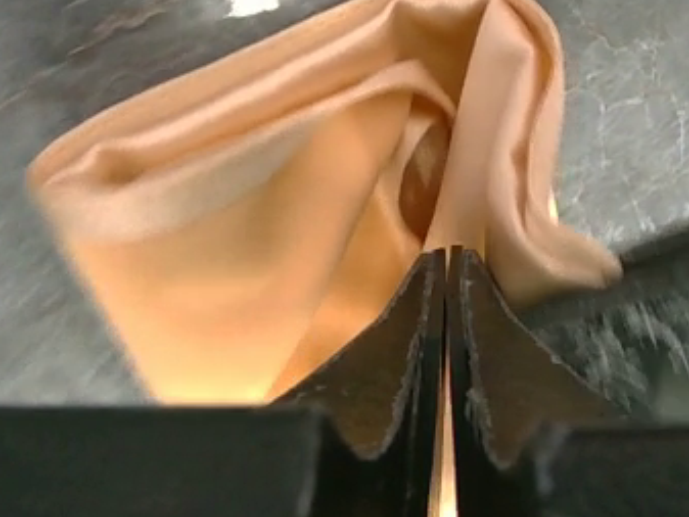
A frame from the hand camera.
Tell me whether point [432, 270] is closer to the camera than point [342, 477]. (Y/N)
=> N
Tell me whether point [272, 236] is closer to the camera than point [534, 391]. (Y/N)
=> N
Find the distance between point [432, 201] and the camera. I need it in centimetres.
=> About 15 cm
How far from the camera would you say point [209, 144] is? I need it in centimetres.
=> About 14 cm
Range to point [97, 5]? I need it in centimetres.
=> About 13 cm
